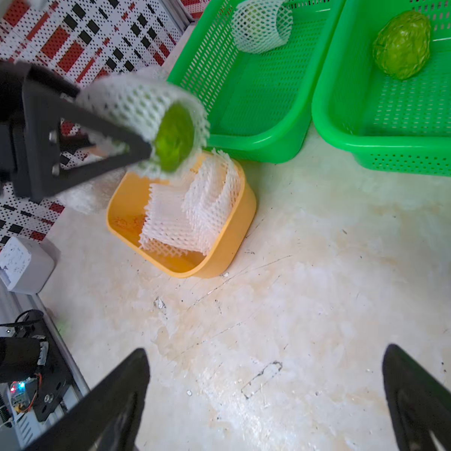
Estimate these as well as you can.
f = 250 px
(1) Is the green custard apple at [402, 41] to the right of the yellow tray at [126, 207] or to the left of it, in the image?
[A] right
[B] left
Solution: [A] right
(2) Which way, up or down in the image, would the green custard apple have to slide to end up at the yellow tray at [126, 207]?
[A] down
[B] up
Solution: [A] down
